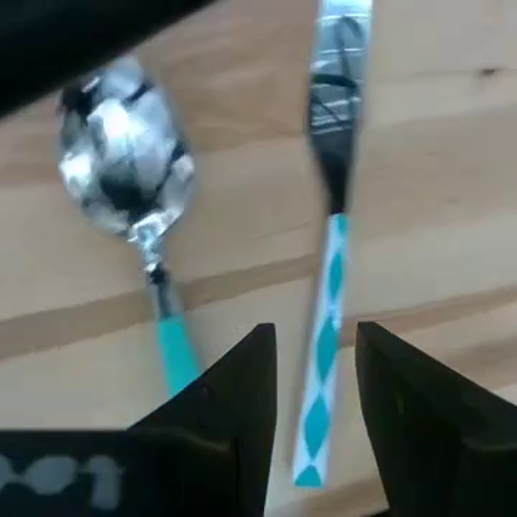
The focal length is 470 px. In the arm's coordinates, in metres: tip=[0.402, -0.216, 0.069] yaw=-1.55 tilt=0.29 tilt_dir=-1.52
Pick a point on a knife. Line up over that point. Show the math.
Knife: pixel (322, 280)
Where the gripper would land: (250, 251)
Gap right in the picture ≈ 0.028 m
Gap up in the picture ≈ -0.013 m
Picture right, in the arm's axes = (cos(yaw), sin(yaw)) = (cos(-1.55), sin(-1.55)) = (0.021, -1.000)
Picture up, in the arm's axes = (-sin(yaw), cos(yaw)) = (1.000, 0.021)
Move = gap right · picture right + gap up · picture up = 0.028 · (0.021, -1.000) + (-0.013) · (1.000, 0.021) = (-0.012, -0.028) m
New position = tip + move = (0.402, -0.216) + (-0.012, -0.028) = (0.390, -0.244) m
Distance to move = √((-0.012)² + (-0.028)²) = 0.030 m
Lined up before the move (within 0.02 m)? 0.030 ≥ 0.02, so no
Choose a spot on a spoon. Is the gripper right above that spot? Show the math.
Spoon: pixel (134, 201)
Where the gripper would land: (250, 251)
Gap right in the picture ≈ -0.041 m
Gap up in the picture ≈ 0.023 m
Picture right, in the arm's axes = (cos(yaw), sin(yaw)) = (cos(-1.55), sin(-1.55)) = (0.021, -1.000)
Picture up, in the arm's axes = (-sin(yaw), cos(yaw)) = (1.000, 0.021)
Move = gap right · picture right + gap up · picture up = -0.041 · (0.021, -1.000) + 0.023 · (1.000, 0.021) = (0.022, 0.041) m
New position = tip + move = (0.402, -0.216) + (0.022, 0.041) = (0.424, -0.175) m
Distance to move = √(0.022² + 0.041²) = 0.047 m
Lined up (within 0.02 m)? 0.047 ≥ 0.02, so no
